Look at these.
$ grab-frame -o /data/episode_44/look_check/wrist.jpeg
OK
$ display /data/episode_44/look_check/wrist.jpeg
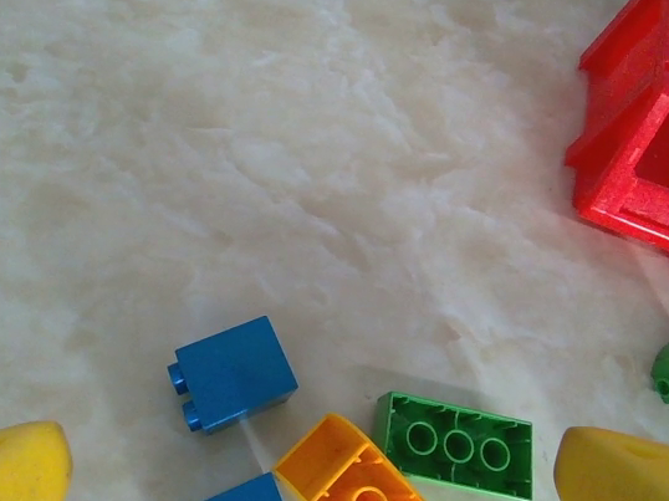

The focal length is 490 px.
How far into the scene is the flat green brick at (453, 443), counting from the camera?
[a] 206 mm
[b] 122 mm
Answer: [a]
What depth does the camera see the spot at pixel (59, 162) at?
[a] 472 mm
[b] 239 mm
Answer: [b]
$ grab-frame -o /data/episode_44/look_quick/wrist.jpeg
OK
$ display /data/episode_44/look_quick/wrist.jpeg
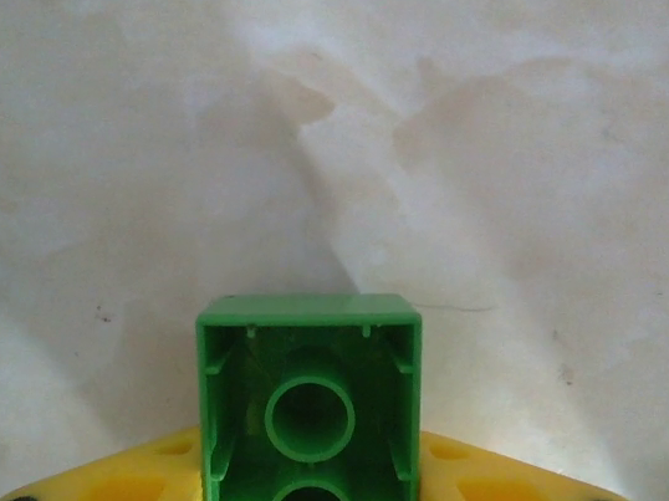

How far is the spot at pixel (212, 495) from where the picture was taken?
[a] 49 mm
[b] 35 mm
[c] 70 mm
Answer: [c]
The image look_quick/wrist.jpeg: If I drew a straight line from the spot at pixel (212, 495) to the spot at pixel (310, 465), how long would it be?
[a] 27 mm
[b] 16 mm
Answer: [b]
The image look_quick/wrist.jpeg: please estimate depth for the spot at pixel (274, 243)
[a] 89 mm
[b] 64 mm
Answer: [a]
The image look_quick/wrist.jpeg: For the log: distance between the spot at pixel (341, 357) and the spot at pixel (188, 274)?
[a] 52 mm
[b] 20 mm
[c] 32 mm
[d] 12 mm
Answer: [c]
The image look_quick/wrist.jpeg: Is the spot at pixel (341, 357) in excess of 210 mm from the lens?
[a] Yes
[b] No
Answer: [b]
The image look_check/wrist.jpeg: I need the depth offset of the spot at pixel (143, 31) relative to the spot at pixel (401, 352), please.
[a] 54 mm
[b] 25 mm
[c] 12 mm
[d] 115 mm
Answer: [a]
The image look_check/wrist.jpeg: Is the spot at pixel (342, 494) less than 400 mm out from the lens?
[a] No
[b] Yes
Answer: [b]
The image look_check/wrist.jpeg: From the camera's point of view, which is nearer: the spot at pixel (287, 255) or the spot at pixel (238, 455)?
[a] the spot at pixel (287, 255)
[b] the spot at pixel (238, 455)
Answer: [b]
